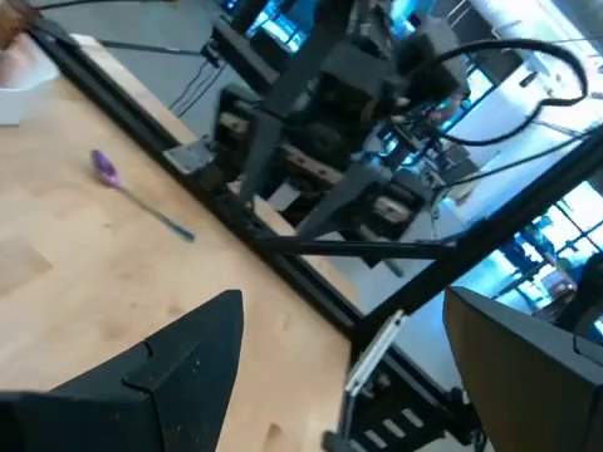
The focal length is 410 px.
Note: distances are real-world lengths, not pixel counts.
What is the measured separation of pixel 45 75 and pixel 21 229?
19.8 centimetres

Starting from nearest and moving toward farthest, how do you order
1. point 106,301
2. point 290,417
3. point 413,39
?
point 413,39 < point 106,301 < point 290,417

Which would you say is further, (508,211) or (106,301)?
(508,211)

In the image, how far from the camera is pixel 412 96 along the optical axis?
329 mm

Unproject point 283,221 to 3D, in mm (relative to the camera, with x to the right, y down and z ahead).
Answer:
(-37, -9, 823)

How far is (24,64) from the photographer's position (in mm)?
488

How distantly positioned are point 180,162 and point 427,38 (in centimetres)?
46.0

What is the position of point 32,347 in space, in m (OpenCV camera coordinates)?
(-0.225, 0.101, 0.336)

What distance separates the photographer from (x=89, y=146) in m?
0.57

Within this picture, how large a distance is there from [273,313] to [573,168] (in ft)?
1.50

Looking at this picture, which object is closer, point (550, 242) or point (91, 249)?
point (91, 249)

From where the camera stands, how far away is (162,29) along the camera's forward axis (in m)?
3.91

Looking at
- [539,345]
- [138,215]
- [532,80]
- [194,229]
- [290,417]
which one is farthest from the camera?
[532,80]

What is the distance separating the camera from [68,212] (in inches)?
18.11

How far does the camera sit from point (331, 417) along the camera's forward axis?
0.53 meters

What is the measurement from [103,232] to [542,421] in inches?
19.37

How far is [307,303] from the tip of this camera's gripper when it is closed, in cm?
58.8

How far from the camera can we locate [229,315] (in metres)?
0.09

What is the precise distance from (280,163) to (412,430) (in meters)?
0.60

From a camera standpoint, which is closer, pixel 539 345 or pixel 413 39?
pixel 539 345

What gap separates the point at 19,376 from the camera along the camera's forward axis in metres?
0.32

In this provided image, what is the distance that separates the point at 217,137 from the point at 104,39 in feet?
10.38

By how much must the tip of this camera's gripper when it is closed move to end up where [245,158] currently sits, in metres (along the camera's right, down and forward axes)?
(-0.055, -0.073, 0.212)

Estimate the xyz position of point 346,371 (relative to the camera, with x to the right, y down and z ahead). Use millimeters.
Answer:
(69, 226, 631)

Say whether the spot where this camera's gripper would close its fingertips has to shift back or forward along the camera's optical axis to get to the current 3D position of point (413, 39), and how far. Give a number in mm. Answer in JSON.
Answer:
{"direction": "forward", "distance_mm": 205}

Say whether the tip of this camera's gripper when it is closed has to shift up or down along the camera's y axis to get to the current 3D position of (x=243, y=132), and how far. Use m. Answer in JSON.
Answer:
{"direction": "up", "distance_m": 0.096}

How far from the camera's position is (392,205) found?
0.32m
